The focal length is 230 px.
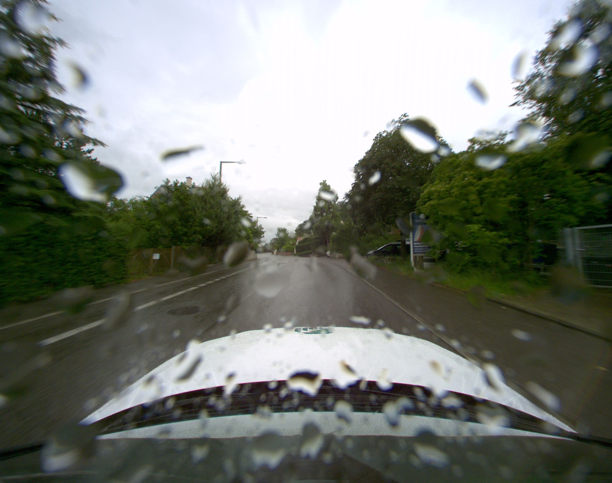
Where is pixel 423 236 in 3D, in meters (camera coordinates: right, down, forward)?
(5.63, -0.18, 11.40)

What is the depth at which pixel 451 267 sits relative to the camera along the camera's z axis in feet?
29.4

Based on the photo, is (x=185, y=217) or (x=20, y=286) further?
(x=185, y=217)

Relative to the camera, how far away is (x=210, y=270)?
527 inches

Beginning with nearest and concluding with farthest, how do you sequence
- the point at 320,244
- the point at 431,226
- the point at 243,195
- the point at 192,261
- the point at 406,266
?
the point at 431,226 < the point at 406,266 < the point at 192,261 < the point at 243,195 < the point at 320,244

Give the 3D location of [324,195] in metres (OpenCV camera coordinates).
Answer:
(2.98, -9.54, 49.63)

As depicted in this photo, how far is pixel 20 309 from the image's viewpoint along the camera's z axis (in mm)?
5439

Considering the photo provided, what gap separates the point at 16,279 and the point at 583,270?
1458 cm

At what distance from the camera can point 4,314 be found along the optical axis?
5.12m

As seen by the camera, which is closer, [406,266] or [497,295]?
[497,295]

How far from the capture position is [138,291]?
7244 millimetres

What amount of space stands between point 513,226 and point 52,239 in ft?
50.4

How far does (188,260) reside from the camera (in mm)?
13132

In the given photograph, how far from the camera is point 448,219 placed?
7840 millimetres

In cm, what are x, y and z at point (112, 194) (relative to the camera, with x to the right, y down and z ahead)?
(-2072, -469, 2398)

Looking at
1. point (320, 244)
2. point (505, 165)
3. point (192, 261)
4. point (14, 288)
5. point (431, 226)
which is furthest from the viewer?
point (320, 244)

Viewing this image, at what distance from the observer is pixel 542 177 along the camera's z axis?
798 centimetres

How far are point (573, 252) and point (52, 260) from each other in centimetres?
1418

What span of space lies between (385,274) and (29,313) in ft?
36.7

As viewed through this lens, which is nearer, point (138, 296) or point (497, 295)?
point (497, 295)

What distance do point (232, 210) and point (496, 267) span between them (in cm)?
1391

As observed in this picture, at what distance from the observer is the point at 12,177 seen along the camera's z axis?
6.01m

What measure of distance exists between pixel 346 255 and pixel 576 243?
24118 millimetres
